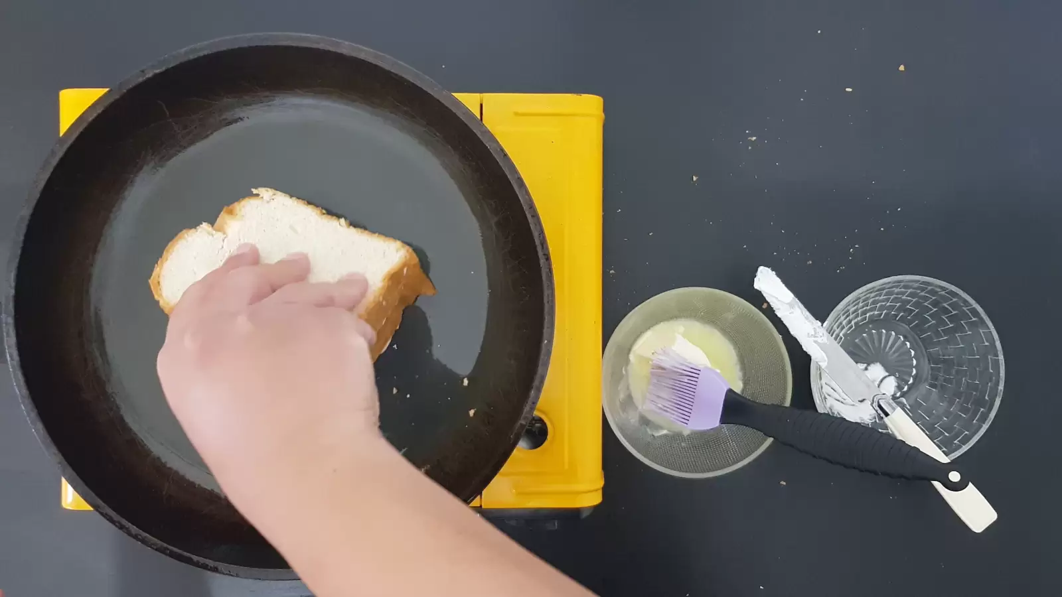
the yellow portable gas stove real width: 353 millimeters
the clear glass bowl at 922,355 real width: 128 millimeters
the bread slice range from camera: 463 millimeters
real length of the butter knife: 215 millimeters
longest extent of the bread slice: 159 millimeters
